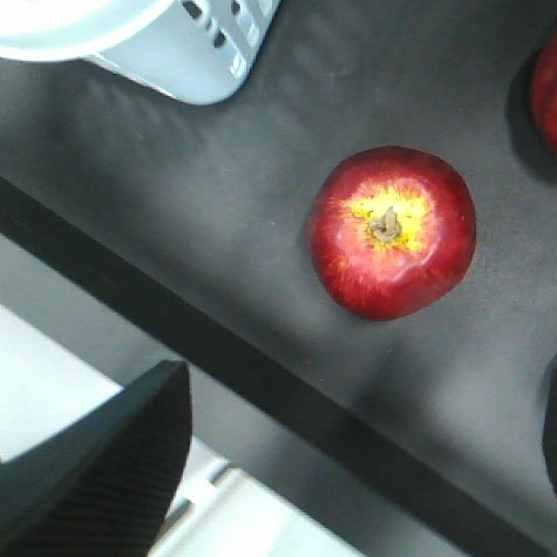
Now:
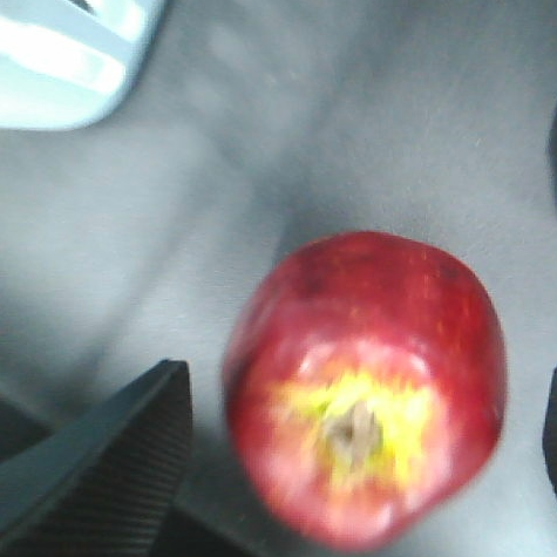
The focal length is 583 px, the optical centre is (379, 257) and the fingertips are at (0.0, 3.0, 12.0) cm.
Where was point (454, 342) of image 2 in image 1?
[439, 178]
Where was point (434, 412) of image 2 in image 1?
[428, 208]
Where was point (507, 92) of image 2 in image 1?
[478, 79]
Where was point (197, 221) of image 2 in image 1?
[285, 163]
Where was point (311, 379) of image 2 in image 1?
[362, 197]
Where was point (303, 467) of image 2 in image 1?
[358, 240]
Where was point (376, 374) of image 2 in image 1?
[397, 190]
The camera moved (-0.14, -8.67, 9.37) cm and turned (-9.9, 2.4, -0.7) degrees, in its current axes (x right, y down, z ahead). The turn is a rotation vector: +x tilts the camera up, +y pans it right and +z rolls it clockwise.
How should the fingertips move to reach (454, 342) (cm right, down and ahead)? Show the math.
Same point in image 1: (439, 178)
Lens distortion: small
Without the rotation = (439, 178) rotated by (9.9, -2.4, 0.7) degrees = (418, 73)
Shift in y = 73 - 342 = -269 px
Pixels from centre = 73 - 257 = -184 px
Depth = (focal length · move down - pixels from centre · move ahead) / shift = (583 · (-8.67) - (-184) · 9.37) / (-269) = (-5054.61 - (-1724.08)) / (-269) = -3330.53 / (-269) = 12.4 cm
Right of the camera = (x - centre x) · depth / focal length = (454 - 379) · 12.4 / 583 = 1.6 cm
Down from the camera = (y - centre y) · depth / focal length = (342 - 257) · 12.4 / 583 = 1.8 cm
From the fingertips = (right, down, depth) - fingertips = (1.6, 1.8, 12.4) - (0.0, 3.0, 12.0) = (1.6, -1.2, 0.4) cm
Is that point where the fingertips would close? maybe
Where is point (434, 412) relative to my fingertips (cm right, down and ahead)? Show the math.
Same point in image 1: (428, 208)
Lens distortion: small
Without the rotation = (428, 208) rotated by (9.9, -2.4, 0.7) degrees = (406, 105)
Shift in y = 105 - 412 = -307 px
Pixels from centre = 105 - 257 = -152 px
Depth = (focal length · move down - pixels from centre · move ahead) / shift = (583 · (-8.67) - (-152) · 9.37) / (-307) = (-5054.61 - (-1424.24)) / (-307) = -3630.37 / (-307) = 11.8 cm
Right of the camera = (x - centre x) · depth / focal length = (434 - 379) · 11.8 / 583 = 1.1 cm
Down from the camera = (y - centre y) · depth / focal length = (412 - 257) · 11.8 / 583 = 3.1 cm
From the fingertips = (right, down, depth) - fingertips = (1.1, 3.1, 11.8) - (0.0, 3.0, 12.0) = (1.1, 0.1, -0.2) cm
Is that point where the fingertips would close? yes
